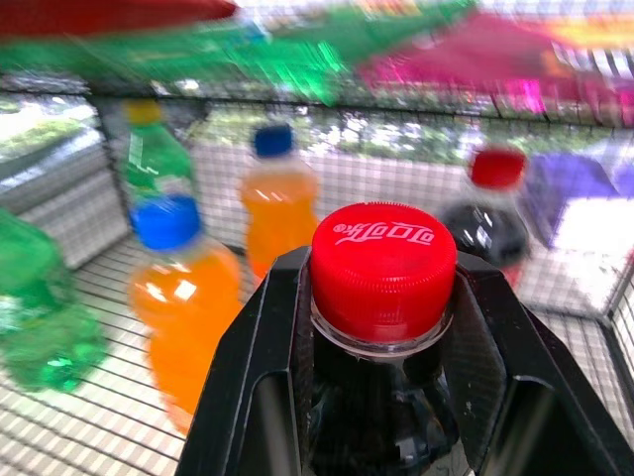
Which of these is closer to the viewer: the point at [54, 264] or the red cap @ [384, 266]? the red cap @ [384, 266]
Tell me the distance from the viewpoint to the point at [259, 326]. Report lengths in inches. approx. 2.6 inches
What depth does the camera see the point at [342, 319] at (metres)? approx. 0.074 metres
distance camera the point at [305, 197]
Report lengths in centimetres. approx. 30.8 centimetres
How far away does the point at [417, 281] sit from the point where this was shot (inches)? approx. 2.7 inches
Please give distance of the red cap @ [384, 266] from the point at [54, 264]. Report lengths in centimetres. approx. 28.7 centimetres
